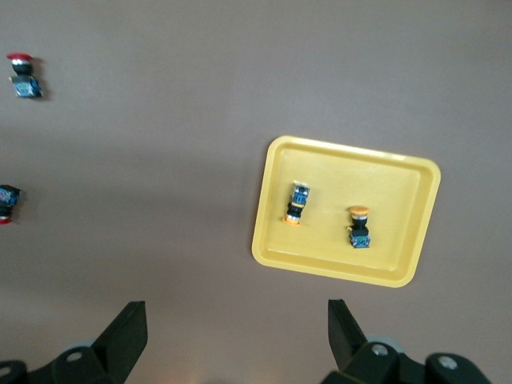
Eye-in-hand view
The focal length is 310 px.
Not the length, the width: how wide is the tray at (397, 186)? 33.5 centimetres
